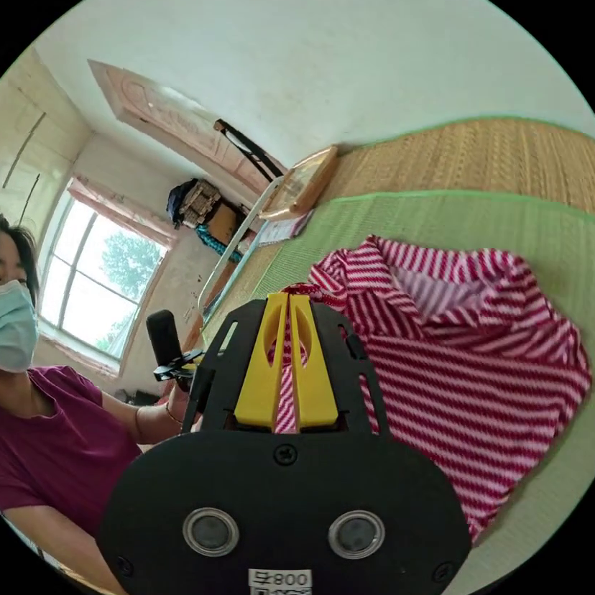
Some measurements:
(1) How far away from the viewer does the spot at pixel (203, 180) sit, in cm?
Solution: Roughly 196.0 centimeters
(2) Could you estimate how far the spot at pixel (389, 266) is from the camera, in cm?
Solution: Roughly 33.6 centimeters
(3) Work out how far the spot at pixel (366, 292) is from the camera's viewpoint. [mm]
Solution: Roughly 350 millimeters
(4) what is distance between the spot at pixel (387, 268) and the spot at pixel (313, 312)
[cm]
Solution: Roughly 27.5 centimeters
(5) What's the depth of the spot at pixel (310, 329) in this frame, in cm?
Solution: Roughly 9.3 centimeters
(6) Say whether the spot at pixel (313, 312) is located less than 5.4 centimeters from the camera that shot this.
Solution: No
